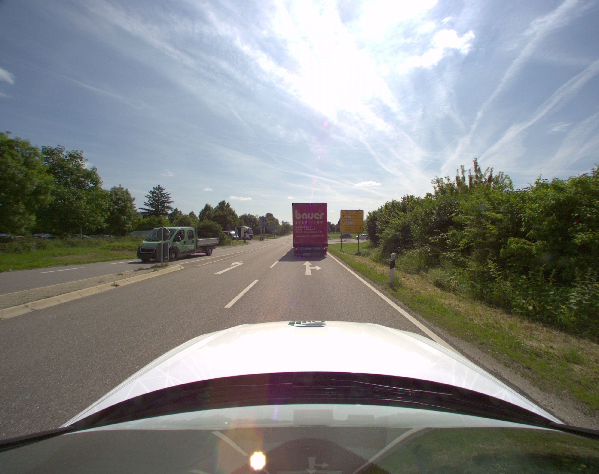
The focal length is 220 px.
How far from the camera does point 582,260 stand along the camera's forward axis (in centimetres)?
472

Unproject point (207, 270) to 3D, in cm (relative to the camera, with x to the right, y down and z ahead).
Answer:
(-415, 150, 966)

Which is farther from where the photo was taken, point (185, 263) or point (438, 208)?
point (185, 263)

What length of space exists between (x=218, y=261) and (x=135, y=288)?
677 cm

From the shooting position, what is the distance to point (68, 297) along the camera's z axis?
17.2 feet

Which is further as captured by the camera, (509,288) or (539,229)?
(509,288)

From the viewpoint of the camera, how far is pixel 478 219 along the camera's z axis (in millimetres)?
7994

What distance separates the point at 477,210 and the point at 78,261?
71.4ft

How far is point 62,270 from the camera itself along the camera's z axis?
10320 millimetres

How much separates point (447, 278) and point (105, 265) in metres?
16.5

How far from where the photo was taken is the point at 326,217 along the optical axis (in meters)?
15.9

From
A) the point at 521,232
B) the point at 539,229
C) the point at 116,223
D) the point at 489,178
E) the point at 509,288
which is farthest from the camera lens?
the point at 116,223

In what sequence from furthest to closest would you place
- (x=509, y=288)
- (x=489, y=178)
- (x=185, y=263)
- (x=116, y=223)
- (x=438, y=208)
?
(x=116, y=223) → (x=489, y=178) → (x=185, y=263) → (x=438, y=208) → (x=509, y=288)

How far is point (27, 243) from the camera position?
47.0 feet

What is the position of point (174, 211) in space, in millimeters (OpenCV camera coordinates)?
(-41280, -7697, 71776)

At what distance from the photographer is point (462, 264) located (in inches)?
342

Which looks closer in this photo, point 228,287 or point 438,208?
point 228,287

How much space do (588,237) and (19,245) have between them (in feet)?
81.2

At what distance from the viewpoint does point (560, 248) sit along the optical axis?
5193 millimetres

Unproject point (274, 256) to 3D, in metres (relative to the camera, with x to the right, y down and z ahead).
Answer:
(-2.13, 1.53, 16.48)

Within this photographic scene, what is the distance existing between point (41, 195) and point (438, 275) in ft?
76.5

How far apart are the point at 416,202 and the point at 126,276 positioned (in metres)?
20.3

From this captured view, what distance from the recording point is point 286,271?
32.2ft
